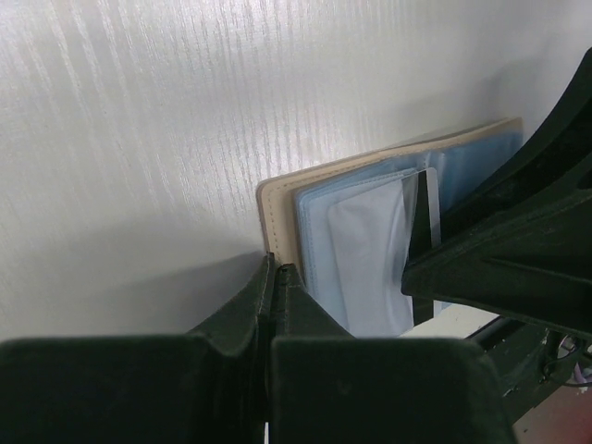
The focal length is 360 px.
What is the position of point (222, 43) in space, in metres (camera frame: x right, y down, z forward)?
(-0.024, -0.059, 0.116)

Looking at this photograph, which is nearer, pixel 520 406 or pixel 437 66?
pixel 437 66

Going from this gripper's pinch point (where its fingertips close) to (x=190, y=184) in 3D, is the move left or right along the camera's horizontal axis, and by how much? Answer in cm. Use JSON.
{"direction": "left", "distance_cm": 3.1}

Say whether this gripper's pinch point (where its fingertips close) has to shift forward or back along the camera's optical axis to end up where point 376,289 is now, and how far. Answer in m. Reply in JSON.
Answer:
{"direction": "forward", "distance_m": 0.020}

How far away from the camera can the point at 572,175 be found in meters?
0.129

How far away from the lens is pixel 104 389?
31 mm

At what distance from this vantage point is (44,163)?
0.103 meters

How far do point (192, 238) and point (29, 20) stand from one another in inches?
2.98

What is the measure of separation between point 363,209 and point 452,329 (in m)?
0.140

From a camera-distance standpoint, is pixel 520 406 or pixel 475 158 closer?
pixel 475 158

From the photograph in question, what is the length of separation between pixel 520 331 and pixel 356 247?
226 millimetres

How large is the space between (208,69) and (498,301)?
0.144m

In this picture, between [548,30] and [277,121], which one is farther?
[548,30]

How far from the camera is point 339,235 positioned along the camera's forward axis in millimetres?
152

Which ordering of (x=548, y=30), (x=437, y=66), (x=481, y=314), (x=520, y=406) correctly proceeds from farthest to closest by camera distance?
(x=520, y=406) > (x=481, y=314) > (x=548, y=30) > (x=437, y=66)

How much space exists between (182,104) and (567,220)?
5.52 inches

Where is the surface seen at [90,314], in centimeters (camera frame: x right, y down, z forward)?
(-7.1, 3.0, 12.2)

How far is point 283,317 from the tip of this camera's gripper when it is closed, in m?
0.060

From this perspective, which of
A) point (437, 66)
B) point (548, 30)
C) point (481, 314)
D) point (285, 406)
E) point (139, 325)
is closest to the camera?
point (285, 406)

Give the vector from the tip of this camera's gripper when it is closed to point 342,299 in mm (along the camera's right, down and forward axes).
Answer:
(26, 14, 13)

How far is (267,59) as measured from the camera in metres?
0.125

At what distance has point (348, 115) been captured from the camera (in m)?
0.148

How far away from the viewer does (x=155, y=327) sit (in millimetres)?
135

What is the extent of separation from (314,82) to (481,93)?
100 mm

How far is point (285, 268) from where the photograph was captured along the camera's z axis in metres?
0.133

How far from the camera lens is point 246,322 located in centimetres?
8.5

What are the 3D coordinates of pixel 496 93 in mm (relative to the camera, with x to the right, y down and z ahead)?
(104, -70, 188)
